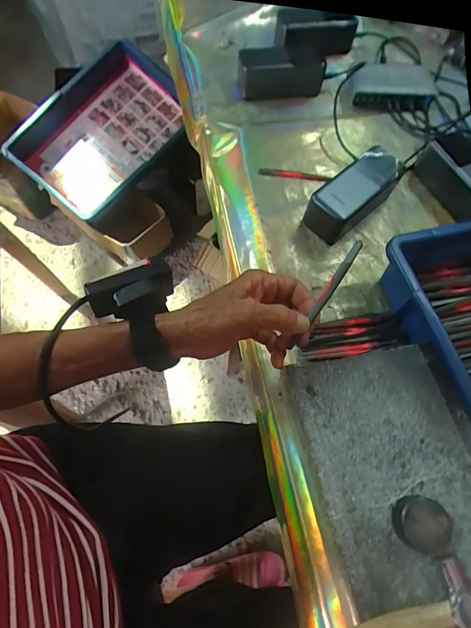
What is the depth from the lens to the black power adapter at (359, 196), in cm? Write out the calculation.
Edge pixels: (311, 231), (396, 157)
True size across the view ~ 14.0 cm
Size in the image = sqrt((396 - 311)**2 + (231 - 157)**2) = 113 px
Focal length ~ 370 px
Depth = focal length * true size / size in the image = 370 * 14.0 / 113 = 45.8 cm
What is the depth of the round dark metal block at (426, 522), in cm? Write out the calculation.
Edge pixels: (424, 496), (424, 555)
True size across the view ~ 4.6 cm
Size in the image = 555 - 496 = 59 px
Depth = focal length * true size / size in the image = 370 * 4.6 / 59 = 28.8 cm
